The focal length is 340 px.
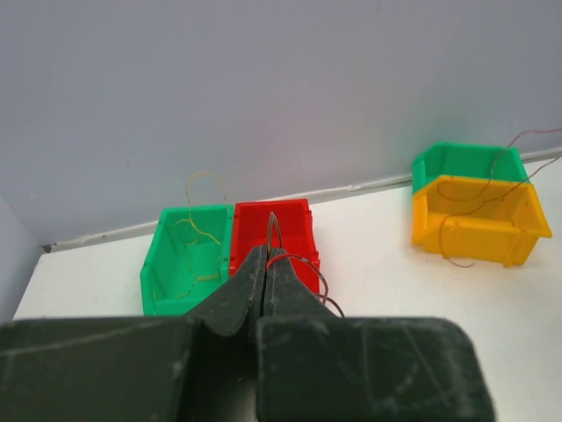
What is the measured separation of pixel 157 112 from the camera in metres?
0.55

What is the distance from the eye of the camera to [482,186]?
567 millimetres

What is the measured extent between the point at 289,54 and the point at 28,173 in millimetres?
473

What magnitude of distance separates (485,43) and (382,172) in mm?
285

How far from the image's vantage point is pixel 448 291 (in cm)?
50.2

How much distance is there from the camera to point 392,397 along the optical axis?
3.0 cm

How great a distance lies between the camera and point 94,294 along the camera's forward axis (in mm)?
541

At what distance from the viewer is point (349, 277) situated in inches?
21.10

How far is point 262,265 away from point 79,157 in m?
0.57

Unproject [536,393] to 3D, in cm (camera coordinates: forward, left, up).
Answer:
(39.0, -28.9, -20.3)

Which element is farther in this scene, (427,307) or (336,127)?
(336,127)

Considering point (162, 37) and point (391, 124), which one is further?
point (391, 124)

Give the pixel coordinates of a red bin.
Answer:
(299, 230)

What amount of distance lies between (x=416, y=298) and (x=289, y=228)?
22.7 centimetres

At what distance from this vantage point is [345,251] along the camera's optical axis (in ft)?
1.90

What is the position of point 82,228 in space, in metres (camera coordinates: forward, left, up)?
(0.656, 0.387, -0.023)

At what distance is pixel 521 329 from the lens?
0.45 metres

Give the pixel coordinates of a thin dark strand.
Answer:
[490,177]

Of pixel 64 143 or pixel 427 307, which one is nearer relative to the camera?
pixel 427 307
